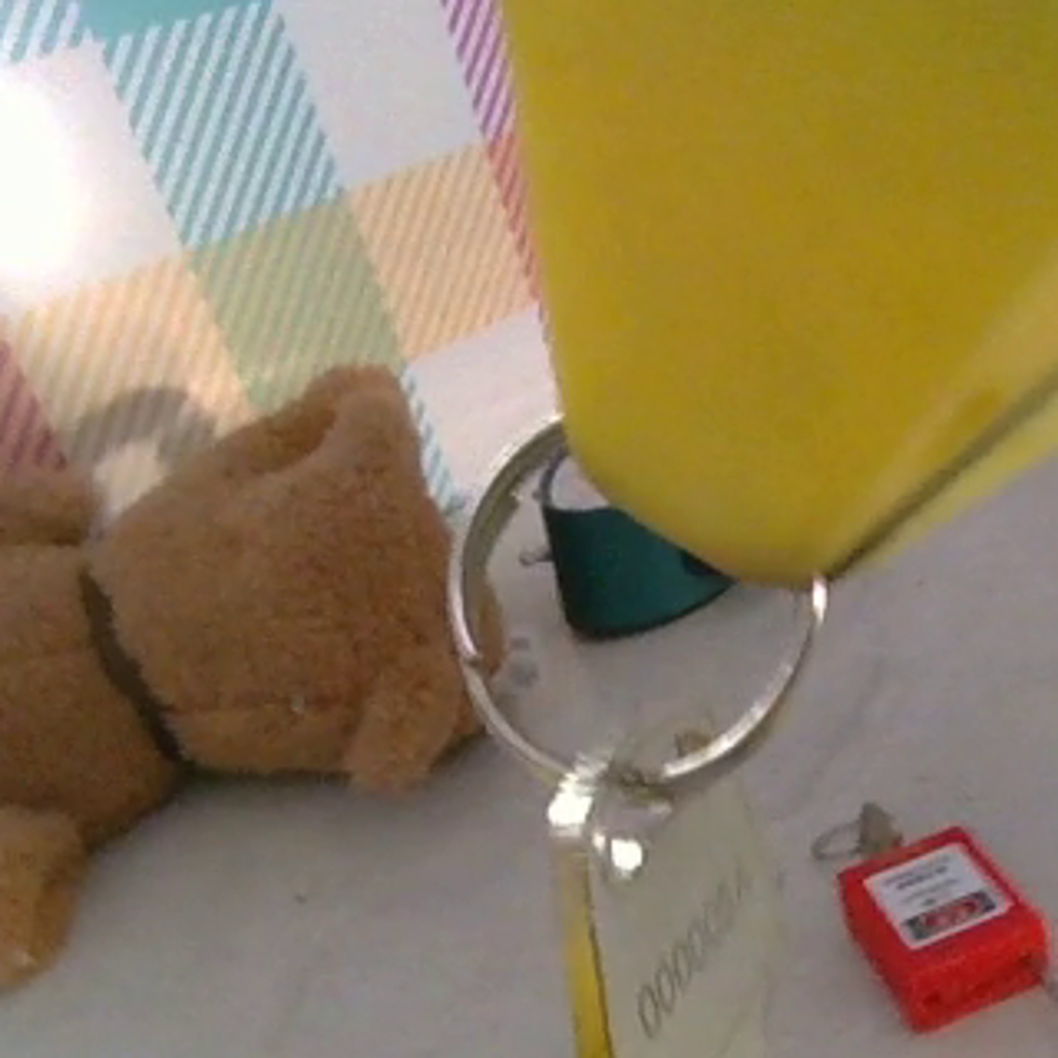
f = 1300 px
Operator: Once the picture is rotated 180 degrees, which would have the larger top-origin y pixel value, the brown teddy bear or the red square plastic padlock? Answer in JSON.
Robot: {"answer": "the brown teddy bear"}
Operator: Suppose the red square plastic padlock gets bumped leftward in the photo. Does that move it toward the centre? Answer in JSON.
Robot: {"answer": "yes"}
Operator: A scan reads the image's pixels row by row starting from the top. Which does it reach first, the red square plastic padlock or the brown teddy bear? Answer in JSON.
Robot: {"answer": "the brown teddy bear"}
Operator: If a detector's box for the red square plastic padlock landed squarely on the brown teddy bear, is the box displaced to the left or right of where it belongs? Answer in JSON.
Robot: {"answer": "left"}
